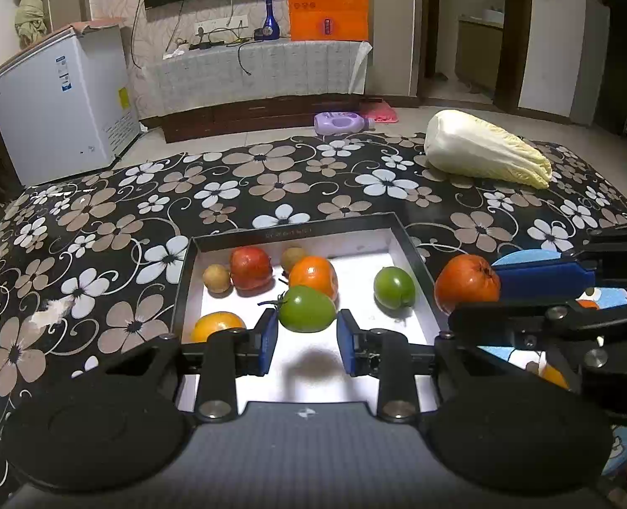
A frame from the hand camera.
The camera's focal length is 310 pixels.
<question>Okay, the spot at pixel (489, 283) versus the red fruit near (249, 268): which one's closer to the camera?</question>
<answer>Should be the spot at pixel (489, 283).</answer>
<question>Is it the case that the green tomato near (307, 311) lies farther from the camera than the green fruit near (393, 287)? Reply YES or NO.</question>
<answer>NO</answer>
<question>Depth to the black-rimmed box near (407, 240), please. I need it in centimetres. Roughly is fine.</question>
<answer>The depth is 23 cm.</answer>
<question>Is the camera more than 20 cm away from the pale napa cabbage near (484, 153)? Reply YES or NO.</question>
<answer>YES</answer>
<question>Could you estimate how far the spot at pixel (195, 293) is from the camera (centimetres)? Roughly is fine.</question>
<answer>Looks like 23 cm.</answer>
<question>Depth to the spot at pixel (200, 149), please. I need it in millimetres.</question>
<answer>1517 mm from the camera.</answer>
